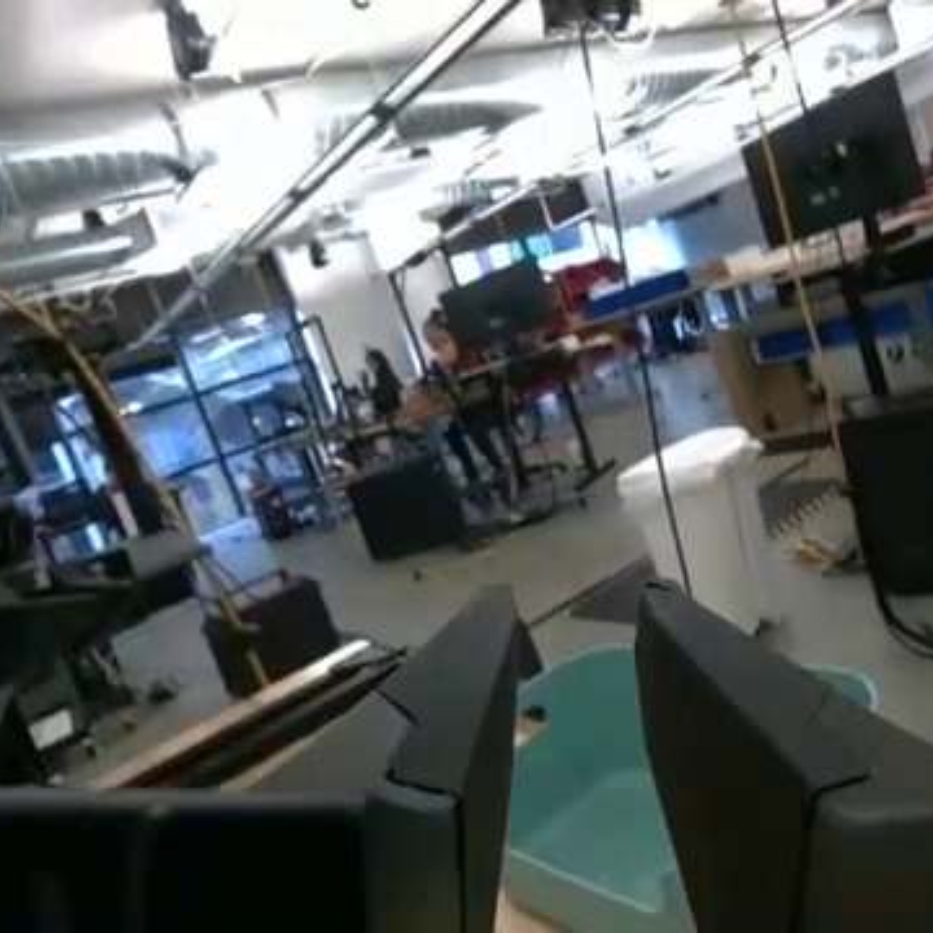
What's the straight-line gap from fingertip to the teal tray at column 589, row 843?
392 mm
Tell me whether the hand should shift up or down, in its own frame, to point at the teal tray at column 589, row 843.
down
